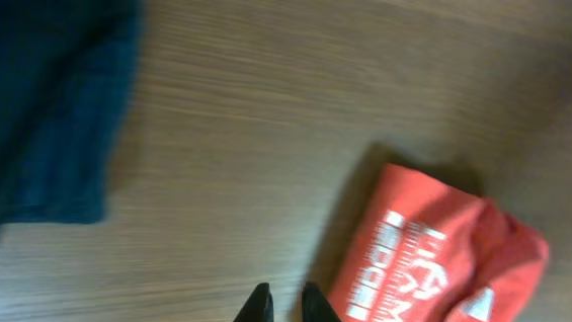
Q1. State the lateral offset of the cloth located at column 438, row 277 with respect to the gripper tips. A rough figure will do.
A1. right: 15 cm

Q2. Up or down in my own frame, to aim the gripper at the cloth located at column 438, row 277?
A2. down

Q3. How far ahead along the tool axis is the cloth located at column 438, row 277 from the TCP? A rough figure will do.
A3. 18 cm

